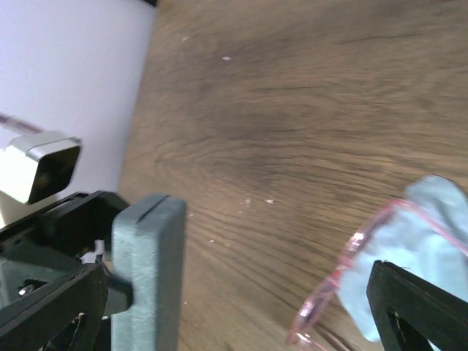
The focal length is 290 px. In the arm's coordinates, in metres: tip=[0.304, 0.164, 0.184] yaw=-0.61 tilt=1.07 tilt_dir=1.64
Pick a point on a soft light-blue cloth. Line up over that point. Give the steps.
Soft light-blue cloth: pixel (405, 241)
Spot straight below the gripper: (417, 272)
Gap right in the picture ≈ -0.004 m
Gap up in the picture ≈ 0.022 m
Picture right, in the arm's axes = (cos(yaw), sin(yaw)) = (cos(-0.61), sin(-0.61)) = (0.820, -0.573)
Picture up, in the arm's axes = (-sin(yaw), cos(yaw)) = (0.573, 0.820)
Move = gap right × picture right + gap up × picture up = -0.004 × (0.820, -0.573) + 0.022 × (0.573, 0.820) = (0.009, 0.020) m
Goal = tip + move = (0.304, 0.164) + (0.009, 0.020) = (0.313, 0.184) m
Length of the move = √(0.009² + 0.020²) = 0.022 m
Lined up to begin with (within 0.02 m)? 0.022 ≥ 0.02, so no
